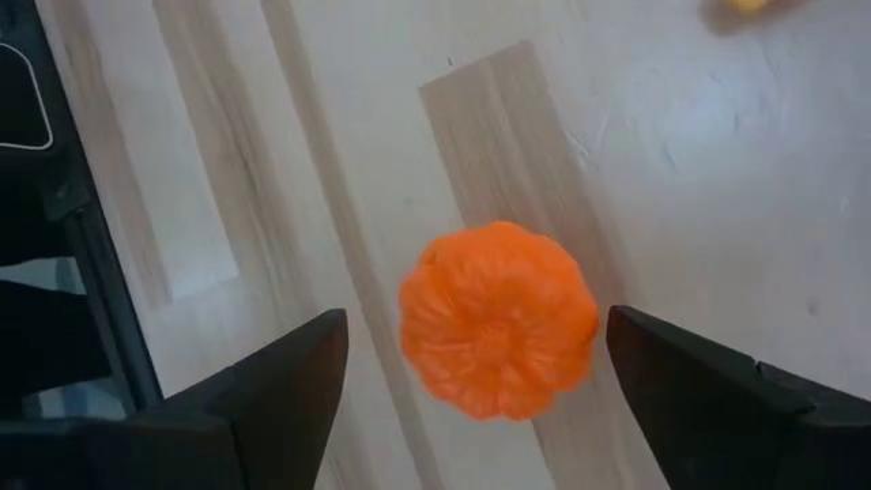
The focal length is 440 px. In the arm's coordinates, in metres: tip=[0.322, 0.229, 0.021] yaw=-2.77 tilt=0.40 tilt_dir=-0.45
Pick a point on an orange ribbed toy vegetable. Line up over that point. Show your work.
Orange ribbed toy vegetable: pixel (498, 321)
Where the gripper would land: (480, 323)
Error right in the picture ≈ 0.005 m
Error up in the picture ≈ 0.001 m
Picture right, in the arm's axes = (cos(yaw), sin(yaw)) = (cos(-2.77), sin(-2.77)) = (-0.932, -0.363)
Picture up, in the arm's axes = (-sin(yaw), cos(yaw)) = (0.363, -0.932)
Move = error right × picture right + error up × picture up = 0.005 × (-0.932, -0.363) + 0.001 × (0.363, -0.932) = (-0.004, -0.003) m
New position = tip + move = (0.322, 0.229) + (-0.004, -0.003) = (0.318, 0.226) m
Distance to move = √((-0.004)² + (-0.003)²) = 0.005 m
Lined up to begin with (within 0.02 m)? 0.005 < 0.02, so yes
